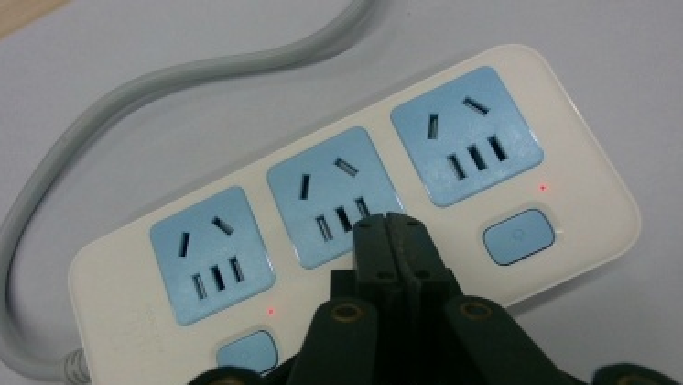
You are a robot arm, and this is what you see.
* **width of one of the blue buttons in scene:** 11 mm
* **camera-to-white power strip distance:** 115 mm
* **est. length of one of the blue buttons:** 18 mm
